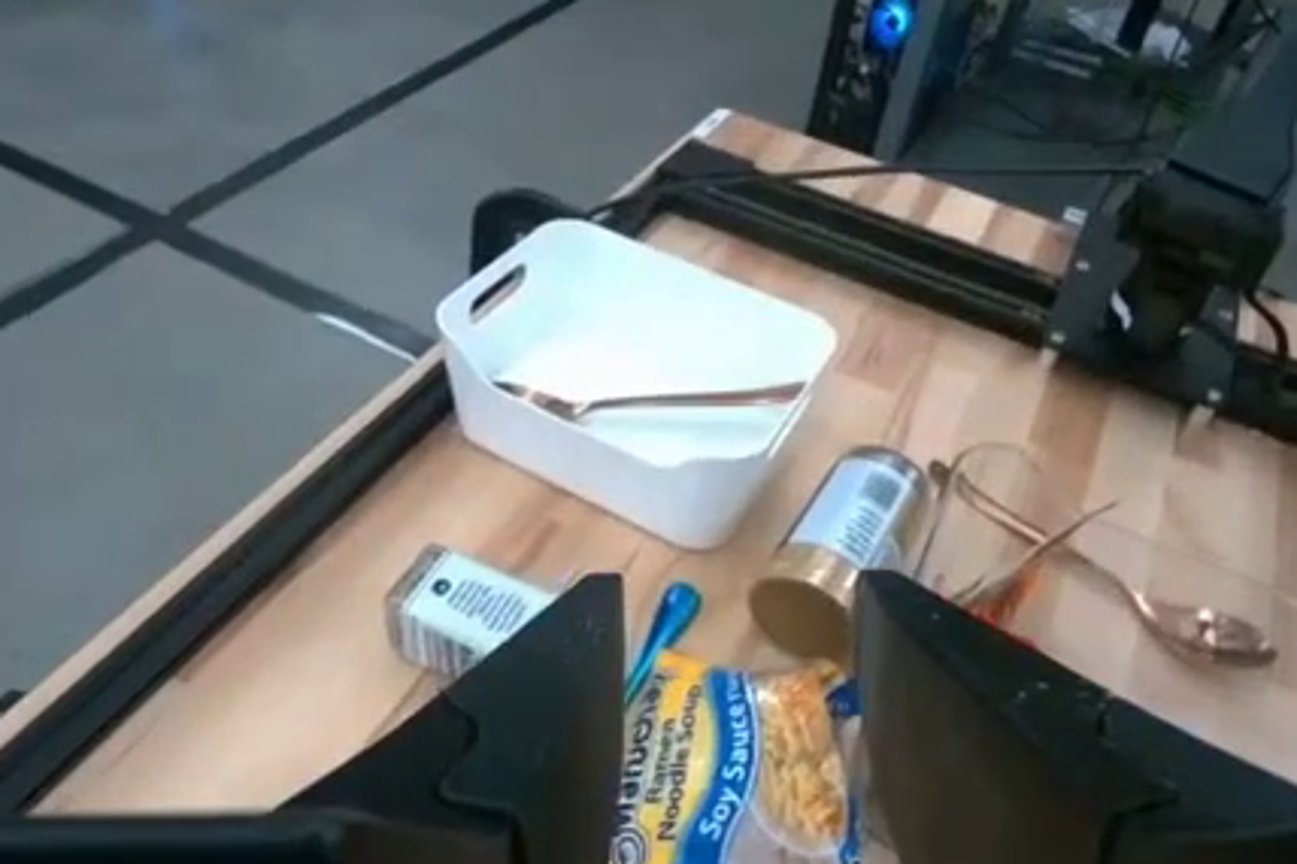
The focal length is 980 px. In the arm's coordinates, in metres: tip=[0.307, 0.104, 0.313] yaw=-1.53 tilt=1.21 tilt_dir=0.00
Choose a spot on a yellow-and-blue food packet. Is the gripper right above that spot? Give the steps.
Yellow-and-blue food packet: at (734, 844)
Spot straight below the gripper: below the picture
Gap right in the picture ≈ 0.042 m
Gap up in the picture ≈ 0.113 m
Picture right, in the arm's axes = (cos(yaw), sin(yaw)) = (cos(-1.53), sin(-1.53)) = (0.041, -0.999)
Picture up, in the arm's axes = (-sin(yaw), cos(yaw)) = (0.999, 0.041)
Move = gap right × picture right + gap up × picture up = 0.042 × (0.041, -0.999) + 0.113 × (0.999, 0.041) = (0.115, -0.037) m
New position = tip + move = (0.307, 0.104) + (0.115, -0.037) = (0.422, 0.067) m
Distance to move = √(0.115² + (-0.037)²) = 0.121 m
Lined up (within 0.02 m)? 0.121 ≥ 0.02, so no
